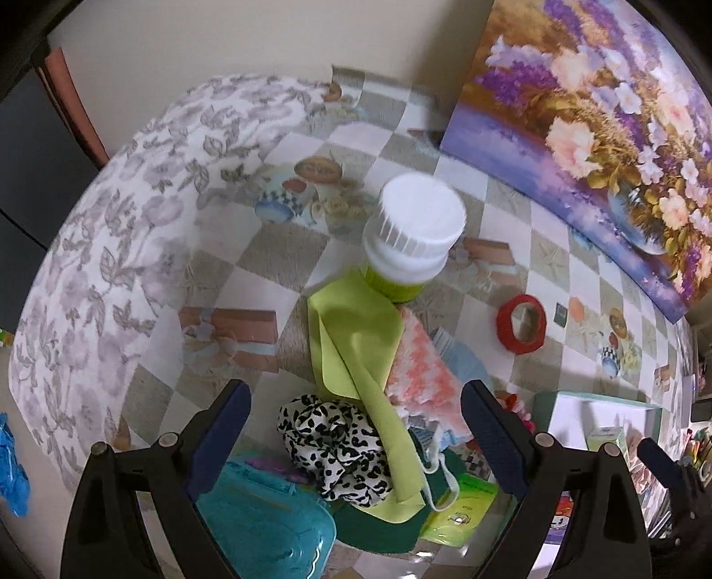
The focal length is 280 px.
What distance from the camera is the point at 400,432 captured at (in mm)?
130

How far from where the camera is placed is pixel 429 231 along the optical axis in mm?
135

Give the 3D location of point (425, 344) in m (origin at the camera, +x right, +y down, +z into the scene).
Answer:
(0.046, 0.036, 0.175)

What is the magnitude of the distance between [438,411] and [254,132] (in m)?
0.363

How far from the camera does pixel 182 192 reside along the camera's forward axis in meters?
0.256

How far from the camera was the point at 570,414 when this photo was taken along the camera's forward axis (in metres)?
0.195

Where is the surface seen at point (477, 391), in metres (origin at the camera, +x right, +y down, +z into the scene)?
(0.048, 0.040, 0.096)

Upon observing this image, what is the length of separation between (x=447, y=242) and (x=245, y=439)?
0.197 metres

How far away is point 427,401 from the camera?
0.485 feet

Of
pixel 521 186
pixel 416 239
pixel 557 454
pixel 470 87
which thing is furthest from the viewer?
pixel 521 186

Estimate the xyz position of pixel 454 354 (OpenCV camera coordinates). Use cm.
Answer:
(7.3, 4.7, 18.8)

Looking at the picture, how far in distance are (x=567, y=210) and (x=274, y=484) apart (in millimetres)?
417

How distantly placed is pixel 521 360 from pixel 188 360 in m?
0.295

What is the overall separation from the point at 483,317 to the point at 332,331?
0.141m

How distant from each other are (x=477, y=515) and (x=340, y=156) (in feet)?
1.224

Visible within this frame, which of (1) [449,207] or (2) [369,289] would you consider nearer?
(1) [449,207]

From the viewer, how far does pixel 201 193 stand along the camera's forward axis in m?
0.256

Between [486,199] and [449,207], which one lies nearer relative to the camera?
[449,207]

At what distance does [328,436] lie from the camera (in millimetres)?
141

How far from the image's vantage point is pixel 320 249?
9.44 inches

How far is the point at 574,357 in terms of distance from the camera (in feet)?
0.726

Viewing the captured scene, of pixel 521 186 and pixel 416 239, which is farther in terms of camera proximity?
pixel 521 186

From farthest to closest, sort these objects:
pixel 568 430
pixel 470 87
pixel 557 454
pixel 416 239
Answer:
pixel 470 87
pixel 568 430
pixel 416 239
pixel 557 454
